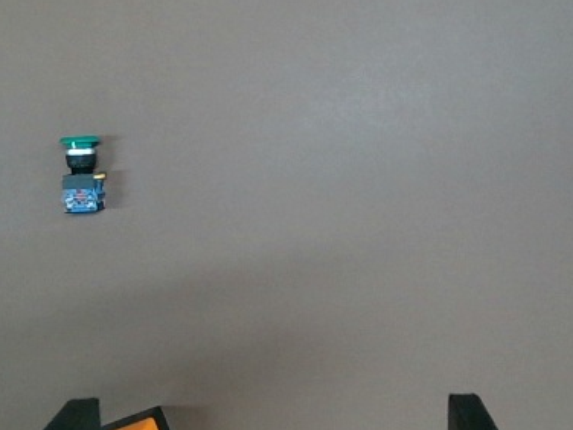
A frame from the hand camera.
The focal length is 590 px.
Compute the depth of pixel 60,278 in camera coordinates.
approximately 64.7 centimetres

Please estimate how far pixel 61,272 lies from pixel 296,409.
approximately 29.4 centimetres

How far does pixel 276,72 sit from pixel 171,415?
approximately 38.8 centimetres

What's the straight distance from pixel 60,278 over to pixel 499,121?
approximately 50.0 centimetres

Please report the distance between the lens and pixel 276,72.
approximately 61.9 centimetres

Depth reading at pixel 369,339?
approximately 64.2 centimetres

What's the range from the camera to pixel 296,409?
approximately 65.2 centimetres

